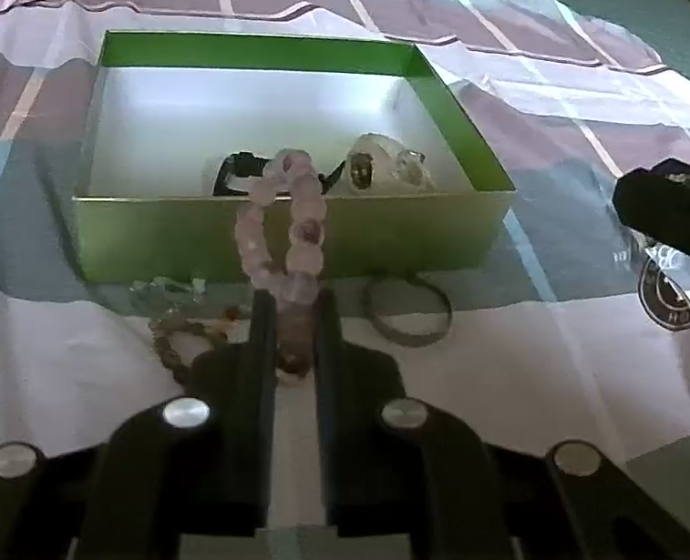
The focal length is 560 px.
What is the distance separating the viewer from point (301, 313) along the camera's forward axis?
0.132 m

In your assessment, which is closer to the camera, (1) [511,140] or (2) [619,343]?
(2) [619,343]

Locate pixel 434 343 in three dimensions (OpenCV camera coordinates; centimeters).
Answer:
(5.6, 4.1, 34.9)

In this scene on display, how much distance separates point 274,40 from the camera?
1.412 ft

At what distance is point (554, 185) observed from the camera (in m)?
0.486

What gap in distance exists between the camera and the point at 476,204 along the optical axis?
346 mm

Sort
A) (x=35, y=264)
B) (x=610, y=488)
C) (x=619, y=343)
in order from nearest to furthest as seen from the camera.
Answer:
1. (x=610, y=488)
2. (x=35, y=264)
3. (x=619, y=343)

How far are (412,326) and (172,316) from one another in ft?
0.483

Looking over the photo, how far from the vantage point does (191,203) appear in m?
0.288

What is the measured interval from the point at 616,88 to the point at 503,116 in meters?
0.283

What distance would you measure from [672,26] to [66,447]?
1.324 meters

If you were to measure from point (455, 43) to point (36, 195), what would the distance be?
523mm

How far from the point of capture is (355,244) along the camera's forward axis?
1.137 ft

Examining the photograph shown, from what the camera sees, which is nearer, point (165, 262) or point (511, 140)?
point (165, 262)

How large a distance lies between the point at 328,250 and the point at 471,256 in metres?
0.108

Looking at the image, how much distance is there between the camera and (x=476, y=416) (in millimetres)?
319

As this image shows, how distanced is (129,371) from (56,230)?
118mm

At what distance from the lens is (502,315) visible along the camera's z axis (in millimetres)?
375

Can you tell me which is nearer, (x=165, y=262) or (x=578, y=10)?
(x=165, y=262)

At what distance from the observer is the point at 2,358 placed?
26.5 centimetres

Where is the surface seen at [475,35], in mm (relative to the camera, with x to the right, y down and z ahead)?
(182, -321, 691)

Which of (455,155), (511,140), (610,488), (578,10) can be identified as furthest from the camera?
(578,10)

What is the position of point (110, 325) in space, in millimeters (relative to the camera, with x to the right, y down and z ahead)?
(-133, 30, 303)
